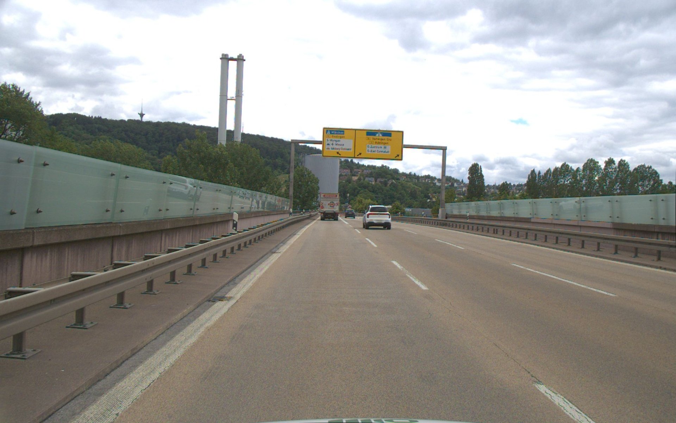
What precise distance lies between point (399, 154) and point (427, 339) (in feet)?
165

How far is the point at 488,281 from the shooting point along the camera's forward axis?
41.1 ft

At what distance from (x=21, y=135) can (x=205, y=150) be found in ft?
53.7

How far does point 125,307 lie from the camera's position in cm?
790

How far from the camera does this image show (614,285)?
12.2m

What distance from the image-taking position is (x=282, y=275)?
42.2 ft

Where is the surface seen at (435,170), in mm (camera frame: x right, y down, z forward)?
(9158, -3533, 56703)

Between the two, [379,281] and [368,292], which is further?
[379,281]

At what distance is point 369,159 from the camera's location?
185 feet

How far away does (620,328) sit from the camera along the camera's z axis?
25.3ft

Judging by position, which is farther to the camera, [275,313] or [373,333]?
[275,313]

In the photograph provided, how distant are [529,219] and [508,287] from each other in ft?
70.7

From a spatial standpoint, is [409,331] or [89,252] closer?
[409,331]

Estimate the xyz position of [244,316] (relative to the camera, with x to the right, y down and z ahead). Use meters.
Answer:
(-1.42, 1.49, 8.18)

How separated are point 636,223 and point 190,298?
17.8 metres

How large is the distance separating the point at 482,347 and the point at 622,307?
13.6ft

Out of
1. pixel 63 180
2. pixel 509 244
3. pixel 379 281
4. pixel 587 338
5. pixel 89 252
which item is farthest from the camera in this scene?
pixel 509 244

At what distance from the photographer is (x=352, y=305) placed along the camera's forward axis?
9.13 meters

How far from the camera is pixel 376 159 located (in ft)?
185

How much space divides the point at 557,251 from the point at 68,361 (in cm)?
1966

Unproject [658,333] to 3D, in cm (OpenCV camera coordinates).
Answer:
(410, 156, 742)

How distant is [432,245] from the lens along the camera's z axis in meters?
24.2

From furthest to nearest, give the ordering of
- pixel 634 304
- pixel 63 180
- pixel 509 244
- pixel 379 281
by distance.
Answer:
pixel 509 244 → pixel 379 281 → pixel 634 304 → pixel 63 180
